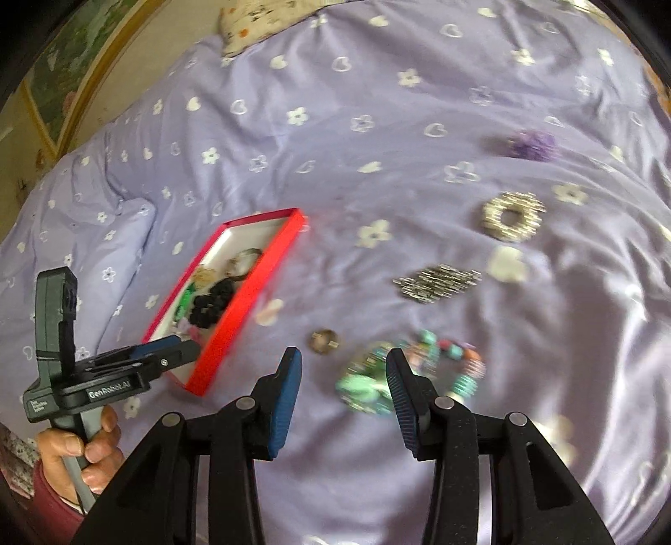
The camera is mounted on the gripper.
- What's the z-distance of pixel (339, 185) from the camera?
A: 25.0 cm
B: 37.4 cm
- B: 37.4 cm
- Pixel (297, 113) and pixel (307, 67): distance?
A: 25.0 cm
B: 11.5 cm
C: 5.3 cm
- B: 11.5 cm
- I want the one farther from the camera, pixel (462, 177) or pixel (307, 67).
A: pixel (462, 177)
B: pixel (307, 67)
- B: pixel (307, 67)
- Not the pixel distance, the real one: how far is pixel (339, 185) from pixel (336, 149)?
A: 71.2 cm
B: 22.3 cm
C: 39.9 cm
D: 12.5 cm
- D: 12.5 cm
- How much distance separates the camera from pixel (291, 123)?
A: 25.2 cm
B: 13.7 cm
C: 84.6 cm
D: 46.1 cm
- D: 46.1 cm
- the camera and pixel (206, 325) less than 20 cm apart?
A: Yes
B: No
- B: No
